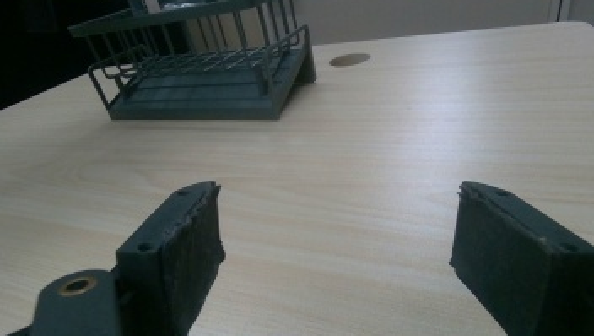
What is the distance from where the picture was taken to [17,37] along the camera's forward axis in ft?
2.793

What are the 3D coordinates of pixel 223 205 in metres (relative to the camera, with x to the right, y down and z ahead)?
(-0.049, 0.025, 0.247)

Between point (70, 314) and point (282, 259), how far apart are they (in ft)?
0.464

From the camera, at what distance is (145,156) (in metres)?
0.338

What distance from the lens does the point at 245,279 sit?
18.4cm

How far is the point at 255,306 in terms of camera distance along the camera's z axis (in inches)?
6.66

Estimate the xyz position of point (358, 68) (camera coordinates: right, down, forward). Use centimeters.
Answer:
(7.5, -12.1, 44.7)

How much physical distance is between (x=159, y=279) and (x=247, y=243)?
143mm

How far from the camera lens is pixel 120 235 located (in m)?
0.237

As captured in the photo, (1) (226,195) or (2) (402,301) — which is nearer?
(2) (402,301)

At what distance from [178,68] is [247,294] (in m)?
0.336

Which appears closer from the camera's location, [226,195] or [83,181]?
[226,195]

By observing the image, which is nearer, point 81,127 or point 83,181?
point 83,181

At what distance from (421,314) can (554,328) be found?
0.090 meters

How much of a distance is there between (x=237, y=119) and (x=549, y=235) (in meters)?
0.325

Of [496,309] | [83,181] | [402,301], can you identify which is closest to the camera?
[496,309]

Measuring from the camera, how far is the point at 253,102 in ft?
1.173

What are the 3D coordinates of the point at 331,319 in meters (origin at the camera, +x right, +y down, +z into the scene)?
(0.015, 0.066, 0.156)

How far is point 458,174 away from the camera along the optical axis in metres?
0.229

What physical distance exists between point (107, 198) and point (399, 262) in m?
0.225

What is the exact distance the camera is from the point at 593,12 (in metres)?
1.329

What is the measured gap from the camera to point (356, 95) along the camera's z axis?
1.221 feet

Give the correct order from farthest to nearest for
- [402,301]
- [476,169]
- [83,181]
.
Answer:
[83,181] > [476,169] > [402,301]
